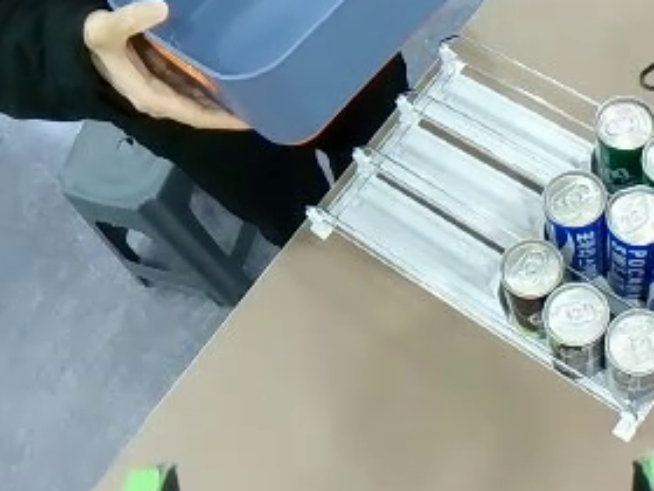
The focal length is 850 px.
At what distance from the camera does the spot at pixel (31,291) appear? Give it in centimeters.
It's 206.6cm away.

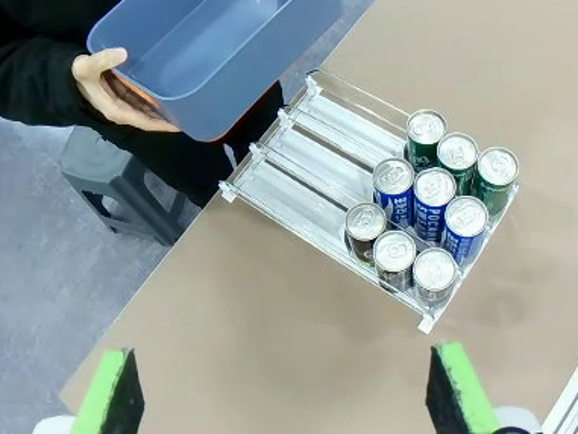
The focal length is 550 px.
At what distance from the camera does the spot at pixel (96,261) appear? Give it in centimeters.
It's 188.7cm away.

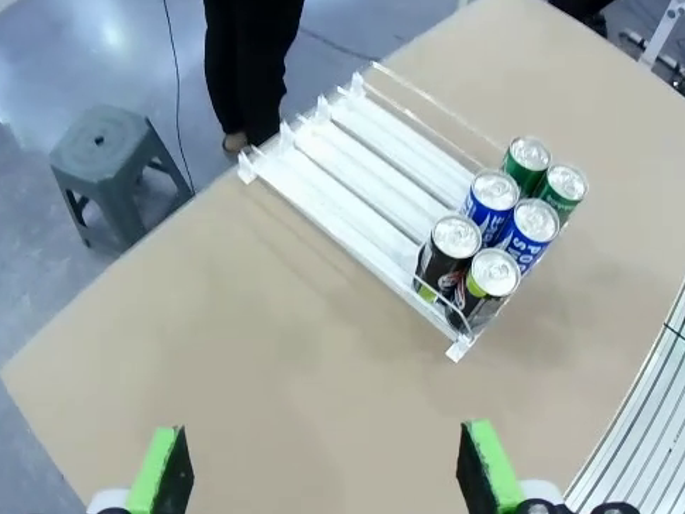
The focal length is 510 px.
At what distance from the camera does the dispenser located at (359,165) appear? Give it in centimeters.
It's 69.5cm away.

